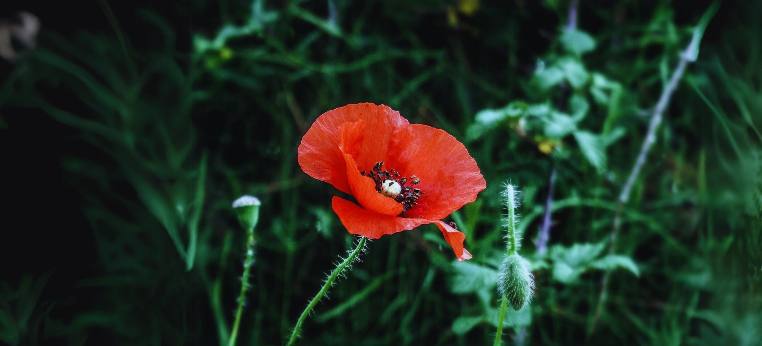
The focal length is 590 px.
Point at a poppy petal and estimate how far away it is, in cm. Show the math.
Pixel: (328, 139)
Edge pixels: (302, 167), (398, 112)
Apparent span = √((398 − 302)² + (167 − 112)²) = 111 px
Actual span ≈ 4.2 cm
Depth = focal length × actual span ÷ apparent span = 590 × 4.2 ÷ 111 = 22.3 cm
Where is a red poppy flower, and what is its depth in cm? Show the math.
Pixel: (390, 172)
Edge pixels: (305, 134), (469, 202)
Apparent span = √((469 − 305)² + (202 − 134)²) = 178 px
Actual span ≈ 6.9 cm
Depth = focal length × actual span ÷ apparent span = 590 × 6.9 ÷ 178 = 22.9 cm
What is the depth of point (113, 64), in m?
0.316
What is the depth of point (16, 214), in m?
0.210
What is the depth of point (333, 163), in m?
0.223
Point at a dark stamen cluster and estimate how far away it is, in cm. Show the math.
Pixel: (403, 182)
Edge pixels: (363, 170), (417, 198)
Apparent span = √((417 − 363)² + (198 − 170)²) = 61 px
Actual span ≈ 2.5 cm
Depth = focal length × actual span ÷ apparent span = 590 × 2.5 ÷ 61 = 24.2 cm
